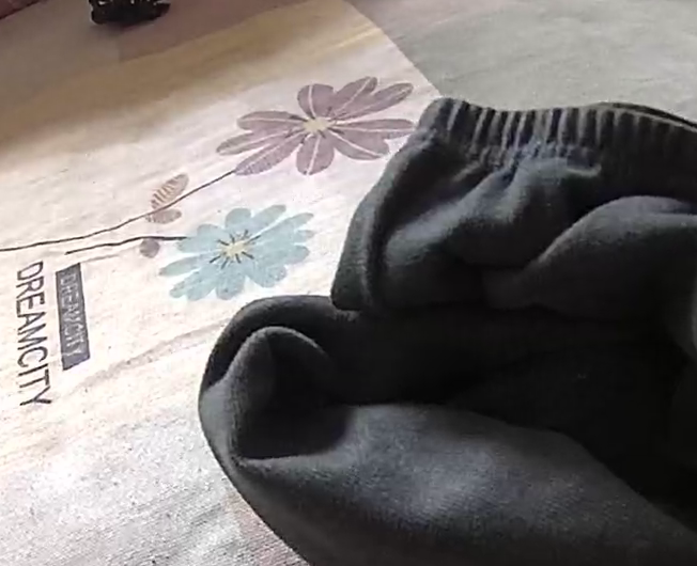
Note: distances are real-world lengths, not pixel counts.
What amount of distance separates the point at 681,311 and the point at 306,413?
9.5 centimetres

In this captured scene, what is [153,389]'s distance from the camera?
0.306 meters

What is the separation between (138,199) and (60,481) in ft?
0.613

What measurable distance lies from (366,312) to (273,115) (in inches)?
11.44

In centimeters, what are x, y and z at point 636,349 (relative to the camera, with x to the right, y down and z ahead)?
(6.7, 1.5, 17.7)

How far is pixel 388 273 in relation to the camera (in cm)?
19.0

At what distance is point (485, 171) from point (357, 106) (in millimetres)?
268

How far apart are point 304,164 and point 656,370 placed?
26.7 centimetres

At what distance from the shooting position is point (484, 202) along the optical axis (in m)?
0.187

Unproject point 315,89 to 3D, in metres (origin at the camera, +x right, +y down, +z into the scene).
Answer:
(-0.022, -0.118, 0.478)

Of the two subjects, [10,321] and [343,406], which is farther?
[10,321]

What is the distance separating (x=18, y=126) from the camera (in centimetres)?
53.0

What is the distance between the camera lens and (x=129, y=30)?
625mm

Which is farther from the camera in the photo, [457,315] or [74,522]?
[74,522]

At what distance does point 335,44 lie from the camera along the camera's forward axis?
20.37 inches

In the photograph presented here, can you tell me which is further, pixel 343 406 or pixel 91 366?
pixel 91 366

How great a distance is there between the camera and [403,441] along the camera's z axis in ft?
0.612

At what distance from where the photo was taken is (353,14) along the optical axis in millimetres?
550

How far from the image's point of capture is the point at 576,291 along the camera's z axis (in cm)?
17.3

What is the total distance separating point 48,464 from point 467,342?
182 millimetres

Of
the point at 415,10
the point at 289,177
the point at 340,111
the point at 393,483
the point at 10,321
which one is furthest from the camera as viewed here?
the point at 415,10

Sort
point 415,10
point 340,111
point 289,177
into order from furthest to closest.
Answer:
1. point 415,10
2. point 340,111
3. point 289,177

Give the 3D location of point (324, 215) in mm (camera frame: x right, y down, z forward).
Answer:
(-12, -32, 374)
